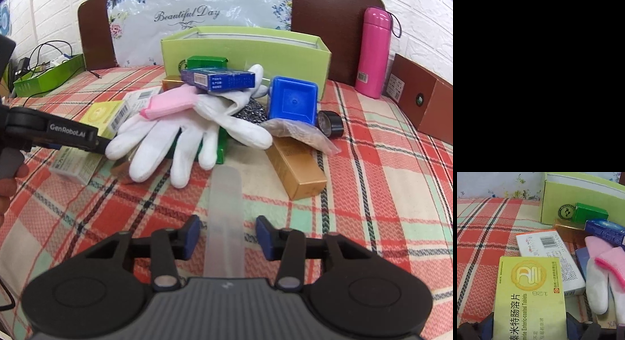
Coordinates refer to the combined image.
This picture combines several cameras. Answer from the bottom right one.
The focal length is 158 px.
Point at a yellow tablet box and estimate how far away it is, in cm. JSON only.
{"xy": [530, 303], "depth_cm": 13.4}
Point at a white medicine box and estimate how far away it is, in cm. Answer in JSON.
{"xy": [568, 269], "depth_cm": 19.2}
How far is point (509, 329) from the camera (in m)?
0.124
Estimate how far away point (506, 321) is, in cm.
12.6
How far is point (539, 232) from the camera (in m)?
0.239
